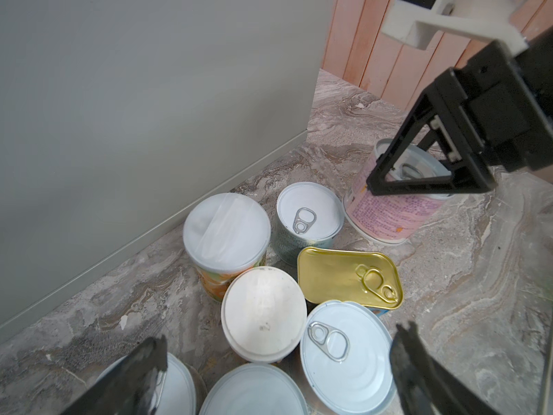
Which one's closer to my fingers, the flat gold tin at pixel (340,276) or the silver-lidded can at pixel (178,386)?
Go with the silver-lidded can.
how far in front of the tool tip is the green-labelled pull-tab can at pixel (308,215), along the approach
Approx. 16.3 cm.
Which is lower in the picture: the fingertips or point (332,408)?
In the picture, point (332,408) appears lower than the fingertips.
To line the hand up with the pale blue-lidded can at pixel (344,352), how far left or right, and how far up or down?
Approximately 5.5 cm right and 8.2 cm down.
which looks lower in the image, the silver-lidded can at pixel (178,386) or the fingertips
The silver-lidded can at pixel (178,386) is lower in the image.
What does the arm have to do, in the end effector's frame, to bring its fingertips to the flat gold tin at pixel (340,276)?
The gripper should go 6.7 cm right, 6.6 cm down and 11.6 cm forward.
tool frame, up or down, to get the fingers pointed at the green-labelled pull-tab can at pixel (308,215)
The gripper should go down.
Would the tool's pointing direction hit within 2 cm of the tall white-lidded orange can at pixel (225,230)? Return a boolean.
False
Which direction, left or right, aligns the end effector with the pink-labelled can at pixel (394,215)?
Right, I think.
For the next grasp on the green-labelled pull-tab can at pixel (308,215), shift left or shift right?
Right, I think.
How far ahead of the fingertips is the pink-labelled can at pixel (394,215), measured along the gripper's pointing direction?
About 11.5 cm.
